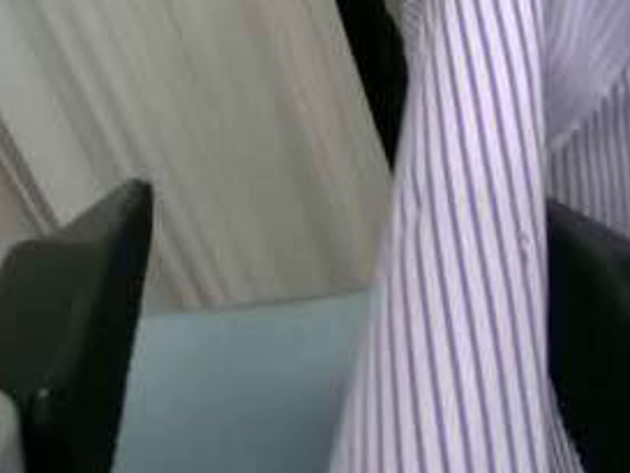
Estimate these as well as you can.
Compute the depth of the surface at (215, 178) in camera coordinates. approximately 110.8 cm
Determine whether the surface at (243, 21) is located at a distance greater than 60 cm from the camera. yep
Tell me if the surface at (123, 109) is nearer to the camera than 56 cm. nope
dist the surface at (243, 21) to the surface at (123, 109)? approximately 19.3 cm
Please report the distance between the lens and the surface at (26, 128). approximately 102.3 cm
